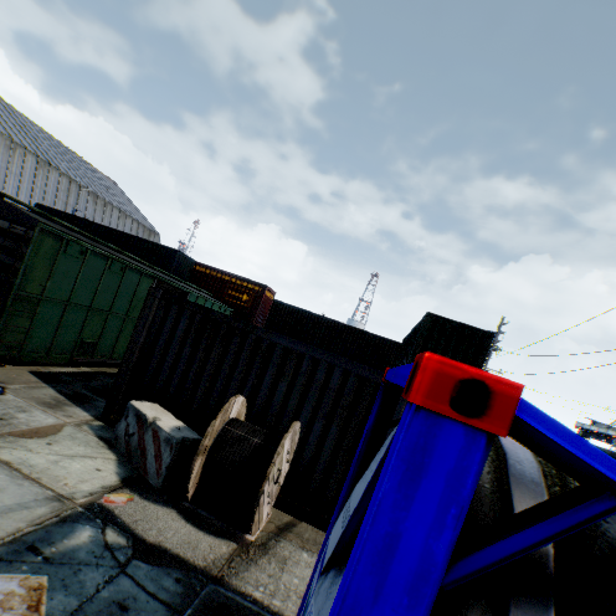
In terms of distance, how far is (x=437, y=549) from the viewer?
0.92m

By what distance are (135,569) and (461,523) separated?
4514 millimetres

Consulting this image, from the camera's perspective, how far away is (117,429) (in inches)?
276

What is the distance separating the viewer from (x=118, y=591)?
3.64 metres

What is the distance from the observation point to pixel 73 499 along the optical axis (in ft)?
15.8

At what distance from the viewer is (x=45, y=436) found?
622cm

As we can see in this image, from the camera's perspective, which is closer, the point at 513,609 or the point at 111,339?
the point at 513,609

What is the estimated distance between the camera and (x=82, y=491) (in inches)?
201

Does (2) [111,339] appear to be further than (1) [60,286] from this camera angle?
Yes

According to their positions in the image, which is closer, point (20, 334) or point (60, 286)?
point (20, 334)

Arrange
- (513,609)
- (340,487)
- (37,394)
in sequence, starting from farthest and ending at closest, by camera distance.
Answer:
(37,394) > (340,487) > (513,609)

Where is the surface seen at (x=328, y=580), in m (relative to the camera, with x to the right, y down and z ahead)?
(0.09, 1.31, 1.83)

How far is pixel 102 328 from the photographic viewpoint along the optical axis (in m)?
11.7

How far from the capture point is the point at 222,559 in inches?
191

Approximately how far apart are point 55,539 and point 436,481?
4.82 meters

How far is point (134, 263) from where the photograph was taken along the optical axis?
40.8 ft

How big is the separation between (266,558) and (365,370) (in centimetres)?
342

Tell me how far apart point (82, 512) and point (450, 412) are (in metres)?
5.40

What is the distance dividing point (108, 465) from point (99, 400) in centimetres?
349

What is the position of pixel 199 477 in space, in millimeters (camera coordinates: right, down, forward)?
(-1618, 2526, 5614)

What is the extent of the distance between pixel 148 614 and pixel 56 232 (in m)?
8.57

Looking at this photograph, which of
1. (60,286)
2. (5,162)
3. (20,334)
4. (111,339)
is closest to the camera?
(20,334)

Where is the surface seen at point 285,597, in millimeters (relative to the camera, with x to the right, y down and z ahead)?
(-286, 3533, 4591)
